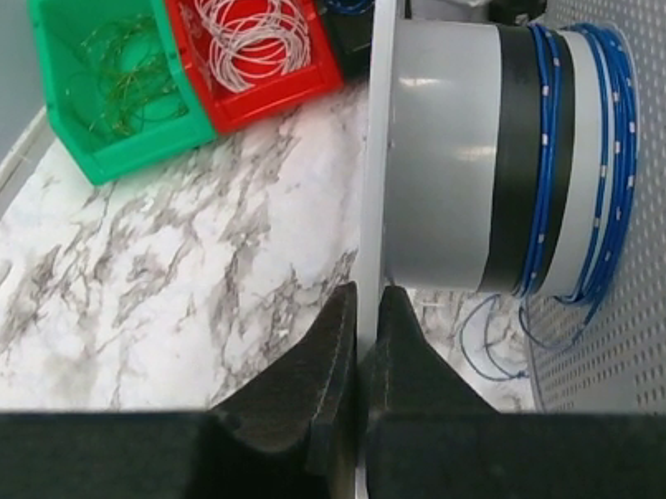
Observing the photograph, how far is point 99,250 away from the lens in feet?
2.00

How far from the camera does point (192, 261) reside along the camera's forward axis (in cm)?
58.6

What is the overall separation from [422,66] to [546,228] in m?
0.05

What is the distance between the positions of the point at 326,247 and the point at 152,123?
21.6cm

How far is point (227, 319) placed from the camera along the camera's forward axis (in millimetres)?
564

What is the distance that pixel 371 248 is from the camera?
4.35 inches

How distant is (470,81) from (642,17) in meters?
0.04

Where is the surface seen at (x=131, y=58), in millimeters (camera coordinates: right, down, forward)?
(-200, -191, 659)

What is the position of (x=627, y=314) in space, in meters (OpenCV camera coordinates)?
(0.072, 0.016, 0.153)

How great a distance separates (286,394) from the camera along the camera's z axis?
8.7 centimetres

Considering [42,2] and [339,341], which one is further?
[42,2]

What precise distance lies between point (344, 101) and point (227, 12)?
0.16 m

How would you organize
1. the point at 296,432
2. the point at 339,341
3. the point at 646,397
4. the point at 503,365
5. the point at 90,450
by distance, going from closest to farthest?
the point at 90,450 < the point at 296,432 < the point at 339,341 < the point at 646,397 < the point at 503,365

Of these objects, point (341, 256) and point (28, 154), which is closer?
point (341, 256)

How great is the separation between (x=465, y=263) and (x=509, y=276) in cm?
1.4

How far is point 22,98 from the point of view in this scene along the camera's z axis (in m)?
0.66

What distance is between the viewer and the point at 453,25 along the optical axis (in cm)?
16.4

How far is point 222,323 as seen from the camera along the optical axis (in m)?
0.56

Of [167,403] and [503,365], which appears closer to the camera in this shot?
[503,365]

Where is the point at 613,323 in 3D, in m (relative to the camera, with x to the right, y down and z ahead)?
(0.072, 0.019, 0.160)

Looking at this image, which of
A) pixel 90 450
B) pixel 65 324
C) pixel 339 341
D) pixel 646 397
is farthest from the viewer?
pixel 65 324

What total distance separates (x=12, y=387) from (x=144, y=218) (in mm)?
181

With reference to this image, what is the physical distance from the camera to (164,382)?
0.56 metres
